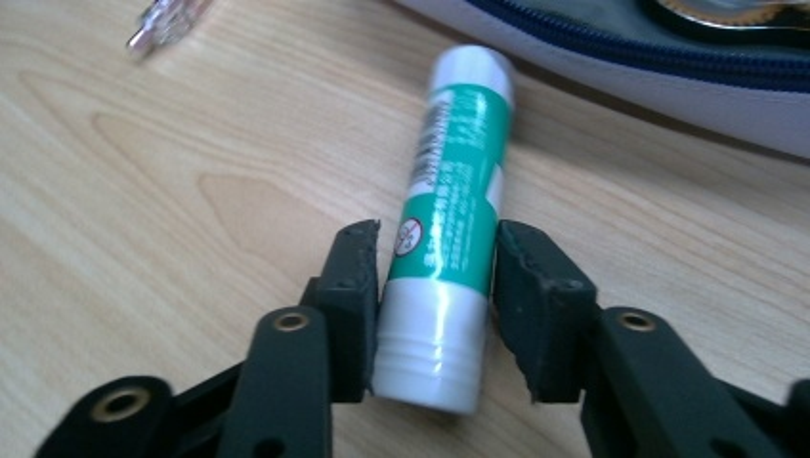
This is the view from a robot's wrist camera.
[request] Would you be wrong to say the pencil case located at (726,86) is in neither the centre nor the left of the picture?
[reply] no
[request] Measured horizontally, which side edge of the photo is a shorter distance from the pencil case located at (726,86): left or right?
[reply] right
